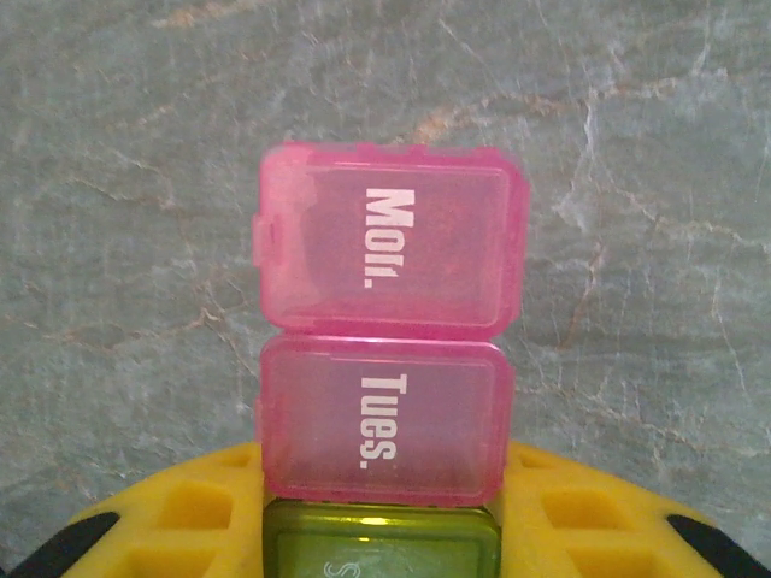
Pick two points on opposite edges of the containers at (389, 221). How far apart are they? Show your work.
Physical size ≈ 2.7 cm
Edge pixels: (385, 336), (393, 148)
Size in the image = √((393 - 385)² + (336 - 148)²) = 188 px
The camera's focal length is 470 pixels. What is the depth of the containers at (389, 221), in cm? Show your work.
Depth = focal length × physical size / size in the image = 470 × 2.7 / 188 = 6.8 cm
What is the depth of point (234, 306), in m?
0.24
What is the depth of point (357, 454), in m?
0.07
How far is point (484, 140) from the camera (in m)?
0.19
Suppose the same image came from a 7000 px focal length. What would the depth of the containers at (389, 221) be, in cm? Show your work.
Depth = focal length × physical size / size in the image = 7000 × 2.7 / 188 = 100.5 cm
